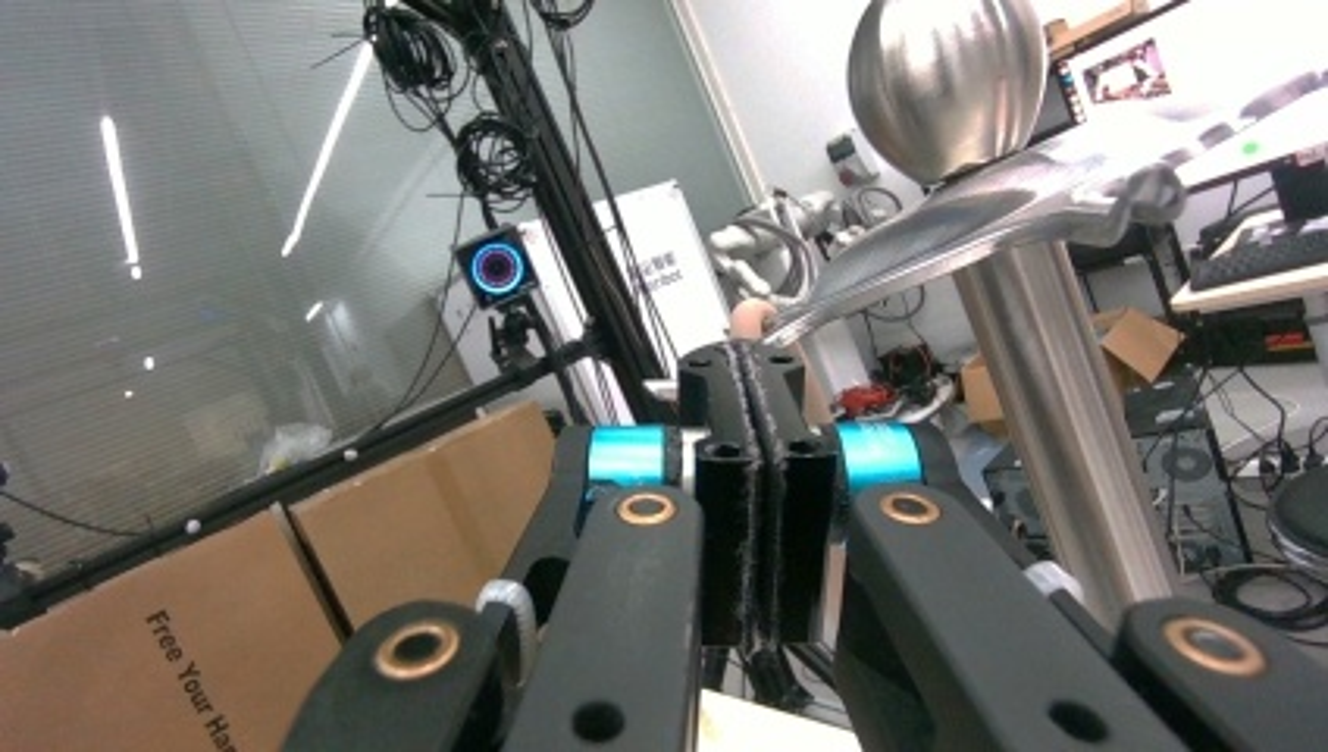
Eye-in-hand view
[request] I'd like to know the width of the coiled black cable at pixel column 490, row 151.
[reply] approximately 0.133 m
